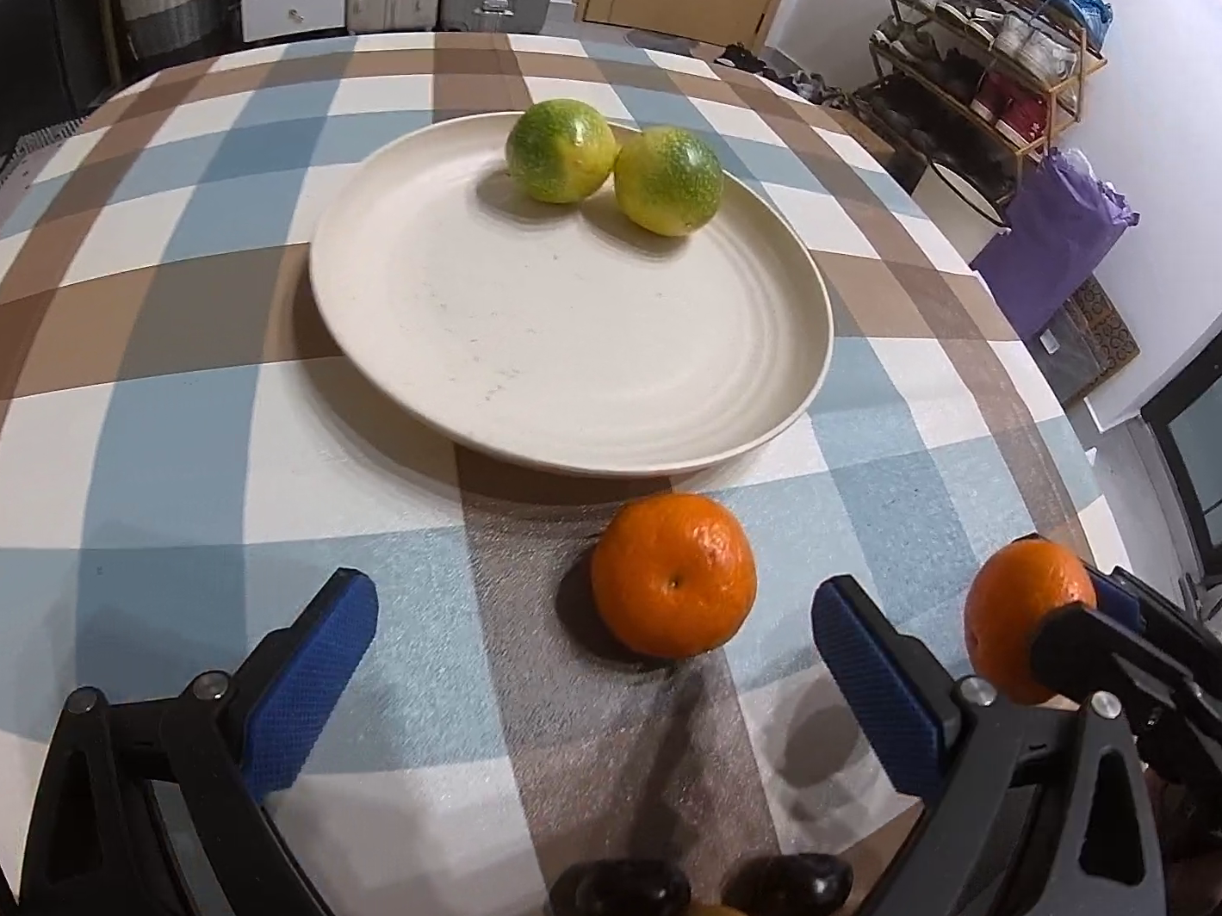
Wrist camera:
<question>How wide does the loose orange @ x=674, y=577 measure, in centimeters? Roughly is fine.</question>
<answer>About 4 cm.</answer>
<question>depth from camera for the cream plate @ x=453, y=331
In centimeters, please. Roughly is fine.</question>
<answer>About 18 cm.</answer>
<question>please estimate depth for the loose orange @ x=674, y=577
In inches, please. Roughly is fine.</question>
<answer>About 5 in.</answer>
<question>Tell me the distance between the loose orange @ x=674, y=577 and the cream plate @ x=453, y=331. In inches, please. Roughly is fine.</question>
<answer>About 4 in.</answer>
